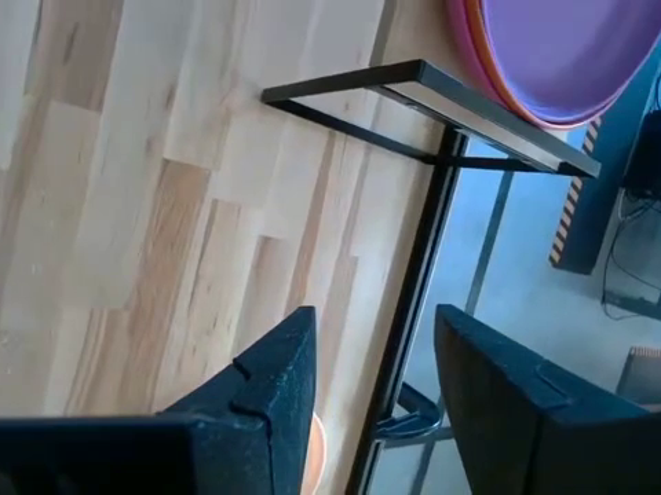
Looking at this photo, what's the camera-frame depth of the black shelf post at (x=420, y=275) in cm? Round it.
49 centimetres
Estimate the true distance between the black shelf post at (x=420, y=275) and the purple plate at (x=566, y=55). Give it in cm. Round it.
26 centimetres
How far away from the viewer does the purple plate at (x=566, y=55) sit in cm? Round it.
30 centimetres
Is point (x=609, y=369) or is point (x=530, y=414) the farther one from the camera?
Point (x=609, y=369)
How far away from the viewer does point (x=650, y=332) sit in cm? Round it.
327 centimetres
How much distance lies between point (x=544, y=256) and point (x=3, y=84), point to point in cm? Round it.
237 centimetres
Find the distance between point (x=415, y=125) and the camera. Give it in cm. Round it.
46 centimetres
